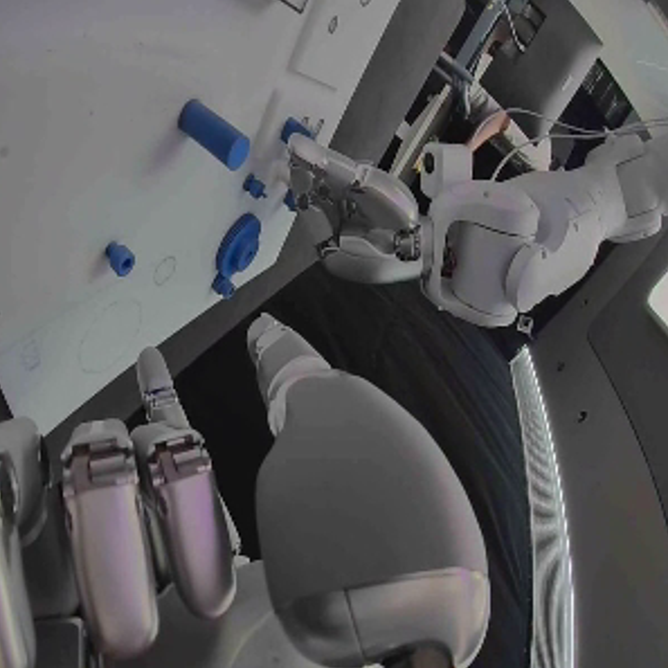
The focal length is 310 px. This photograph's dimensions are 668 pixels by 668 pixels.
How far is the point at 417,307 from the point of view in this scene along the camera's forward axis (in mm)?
1762

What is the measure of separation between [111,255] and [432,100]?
73.97 inches

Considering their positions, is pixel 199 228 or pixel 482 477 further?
pixel 482 477

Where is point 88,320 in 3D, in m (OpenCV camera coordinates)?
(-0.160, -0.013, 0.156)

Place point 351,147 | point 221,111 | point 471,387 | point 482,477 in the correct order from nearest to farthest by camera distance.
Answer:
point 221,111
point 351,147
point 482,477
point 471,387

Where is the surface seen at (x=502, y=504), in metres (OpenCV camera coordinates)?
(0.805, 0.575, 1.216)

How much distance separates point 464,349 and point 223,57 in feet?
6.470

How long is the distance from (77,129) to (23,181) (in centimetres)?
2.7

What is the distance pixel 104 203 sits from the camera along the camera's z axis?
114 mm

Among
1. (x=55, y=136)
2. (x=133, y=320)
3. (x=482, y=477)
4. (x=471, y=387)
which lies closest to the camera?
(x=55, y=136)

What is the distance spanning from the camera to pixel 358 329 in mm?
1236

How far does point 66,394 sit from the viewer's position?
16.5 centimetres

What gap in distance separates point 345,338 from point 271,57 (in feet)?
3.221

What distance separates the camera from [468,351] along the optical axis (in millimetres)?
1933

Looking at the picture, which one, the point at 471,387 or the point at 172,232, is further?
the point at 471,387

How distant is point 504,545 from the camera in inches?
42.14

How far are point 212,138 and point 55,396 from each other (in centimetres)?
18.3

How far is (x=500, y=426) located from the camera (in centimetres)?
163.0

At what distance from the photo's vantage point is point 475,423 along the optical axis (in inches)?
56.42

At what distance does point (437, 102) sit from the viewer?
1.540 meters

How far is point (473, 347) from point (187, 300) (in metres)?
2.087

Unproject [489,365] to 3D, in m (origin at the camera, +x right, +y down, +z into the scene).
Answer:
(1.113, 0.144, 2.065)
